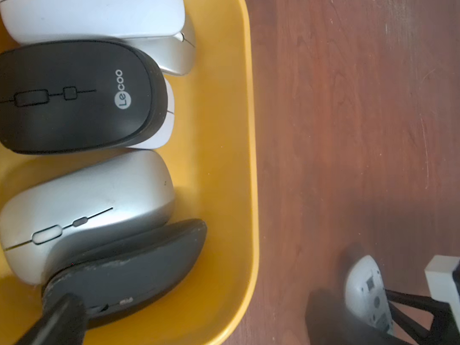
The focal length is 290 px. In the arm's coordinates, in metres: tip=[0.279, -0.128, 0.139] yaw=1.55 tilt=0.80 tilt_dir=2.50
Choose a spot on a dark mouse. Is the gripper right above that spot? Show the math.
Dark mouse: pixel (138, 269)
Going straight down, the gripper lands at: (128, 253)
Offset right in the picture ~ 0.005 m
Offset up in the picture ~ -0.009 m
Picture right, in the arm's axes = (cos(yaw), sin(yaw)) = (cos(1.55), sin(1.55)) = (0.021, 1.000)
Picture up, in the arm's axes = (-sin(yaw), cos(yaw)) = (-1.000, 0.021)
Move = offset right * picture right + offset up * picture up = 0.005 * (0.021, 1.000) + (-0.009) * (-1.000, 0.021) = (0.009, 0.005) m
Target = tip + move = (0.279, -0.128) + (0.009, 0.005) = (0.288, -0.123) m
Distance to move = sqrt(0.009**2 + 0.005**2) = 0.010 m
Lined up (within 0.02 m)? 0.010 < 0.02, so yes
